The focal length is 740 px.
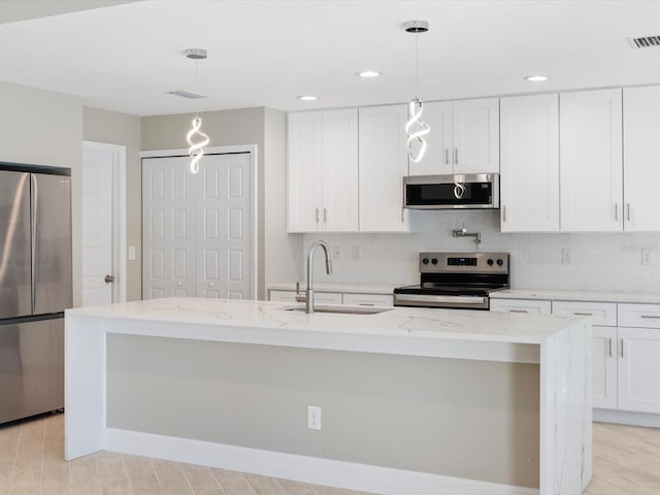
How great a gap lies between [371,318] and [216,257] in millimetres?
2971

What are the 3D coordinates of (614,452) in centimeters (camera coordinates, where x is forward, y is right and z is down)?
(453, 174, 125)

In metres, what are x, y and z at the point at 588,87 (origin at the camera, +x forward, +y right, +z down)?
(5.38, 1.88, -1.17)

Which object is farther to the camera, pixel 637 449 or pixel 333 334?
pixel 637 449

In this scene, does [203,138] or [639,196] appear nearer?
[639,196]

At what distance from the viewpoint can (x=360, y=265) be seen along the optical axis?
6.61 meters

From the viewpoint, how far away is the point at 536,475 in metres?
3.50

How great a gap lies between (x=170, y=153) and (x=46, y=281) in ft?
6.04

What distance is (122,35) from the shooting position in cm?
402

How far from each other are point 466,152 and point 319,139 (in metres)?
1.30

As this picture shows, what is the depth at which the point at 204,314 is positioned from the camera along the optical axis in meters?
4.05

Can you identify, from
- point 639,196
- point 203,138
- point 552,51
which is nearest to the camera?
point 552,51

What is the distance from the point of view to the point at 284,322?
12.4 feet

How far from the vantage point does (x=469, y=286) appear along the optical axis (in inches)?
241

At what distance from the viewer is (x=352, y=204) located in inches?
246

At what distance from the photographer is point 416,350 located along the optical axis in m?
3.69

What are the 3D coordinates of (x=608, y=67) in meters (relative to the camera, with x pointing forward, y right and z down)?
(4.77, 1.80, -1.16)

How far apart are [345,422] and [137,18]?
2328 mm

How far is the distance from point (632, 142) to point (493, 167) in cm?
101

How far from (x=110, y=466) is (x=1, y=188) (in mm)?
2021

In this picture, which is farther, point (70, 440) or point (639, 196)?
point (639, 196)

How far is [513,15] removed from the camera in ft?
11.9

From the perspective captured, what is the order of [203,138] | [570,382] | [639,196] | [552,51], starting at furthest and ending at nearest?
[203,138] > [639,196] > [552,51] > [570,382]
